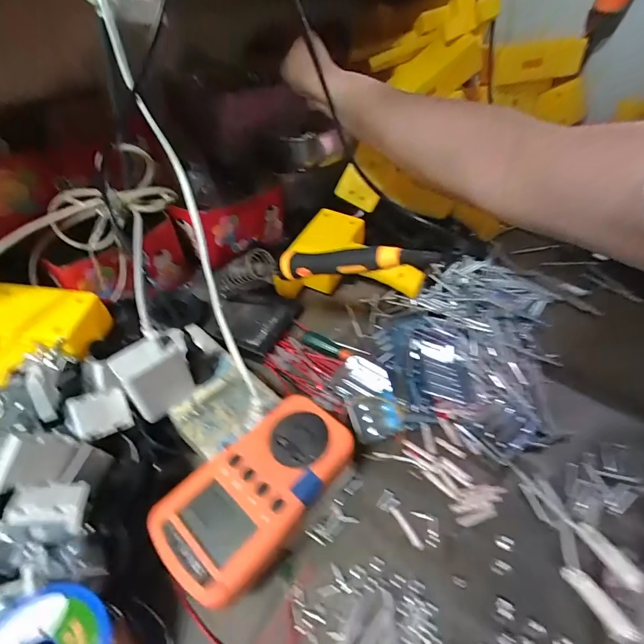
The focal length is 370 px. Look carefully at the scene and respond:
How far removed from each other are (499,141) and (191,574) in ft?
1.275

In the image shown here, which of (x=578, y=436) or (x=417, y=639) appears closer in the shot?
(x=417, y=639)

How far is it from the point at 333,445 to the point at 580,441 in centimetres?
22.3

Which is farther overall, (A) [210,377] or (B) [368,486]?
(A) [210,377]

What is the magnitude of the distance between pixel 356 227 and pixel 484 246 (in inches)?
7.54

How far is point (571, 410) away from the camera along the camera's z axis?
33.6 cm

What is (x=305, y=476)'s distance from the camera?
235mm

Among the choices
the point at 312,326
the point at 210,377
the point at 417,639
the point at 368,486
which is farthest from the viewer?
the point at 312,326

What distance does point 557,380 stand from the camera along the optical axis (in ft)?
1.182

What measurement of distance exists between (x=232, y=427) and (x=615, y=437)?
324mm

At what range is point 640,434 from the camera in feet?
1.036

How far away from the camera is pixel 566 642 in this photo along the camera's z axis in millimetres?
223

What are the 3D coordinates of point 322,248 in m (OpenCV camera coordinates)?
(0.001, -0.091, 0.453)

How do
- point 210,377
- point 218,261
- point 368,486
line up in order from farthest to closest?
point 218,261 > point 210,377 > point 368,486

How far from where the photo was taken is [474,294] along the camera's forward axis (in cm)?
43.6

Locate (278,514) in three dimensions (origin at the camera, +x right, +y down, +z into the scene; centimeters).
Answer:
(-2.6, 11.4, 21.8)

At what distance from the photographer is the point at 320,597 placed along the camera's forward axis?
0.787ft

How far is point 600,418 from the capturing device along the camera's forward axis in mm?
329

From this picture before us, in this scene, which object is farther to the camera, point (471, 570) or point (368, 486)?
point (368, 486)

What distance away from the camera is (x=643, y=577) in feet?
0.646

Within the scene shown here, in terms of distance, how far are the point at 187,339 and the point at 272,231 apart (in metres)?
0.258

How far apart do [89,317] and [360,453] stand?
284 mm

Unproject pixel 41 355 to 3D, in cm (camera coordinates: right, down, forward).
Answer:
(-23.5, 2.8, 30.7)
